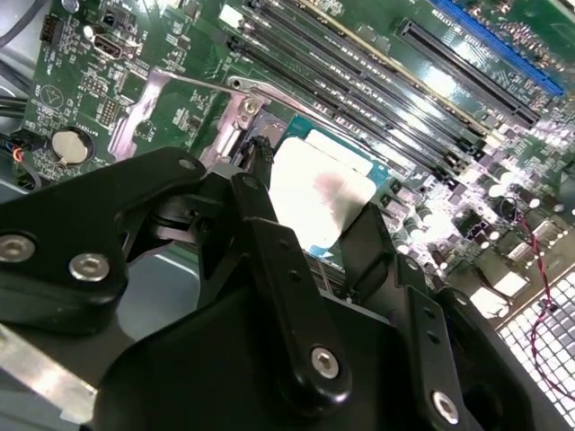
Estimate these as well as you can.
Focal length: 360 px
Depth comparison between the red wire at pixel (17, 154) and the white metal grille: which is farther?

the white metal grille

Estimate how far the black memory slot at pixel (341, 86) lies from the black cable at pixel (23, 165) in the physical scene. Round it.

7 in

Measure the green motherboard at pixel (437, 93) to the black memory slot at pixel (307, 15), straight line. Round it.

3 in

